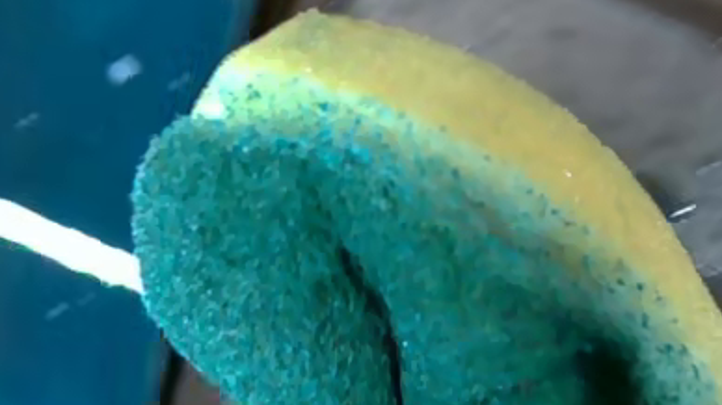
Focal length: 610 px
The point at (x=546, y=316): less than 10 centimetres from camera? Answer in JSON.
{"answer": true}
Which of these two is further from the camera: the point at (x=15, y=359), the green-and-yellow sponge seen at (x=436, y=294)? Answer in JSON.
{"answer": "point at (x=15, y=359)"}
Ranking the point at (x=561, y=0) and the point at (x=330, y=313) by distance from the camera, which comes out farther? Answer in JSON.
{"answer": "point at (x=561, y=0)"}
What's the spatial distance between the point at (x=330, y=313) and the point at (x=561, y=0) (cm)? No need to be exact. Answer in JSON.
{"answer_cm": 13}
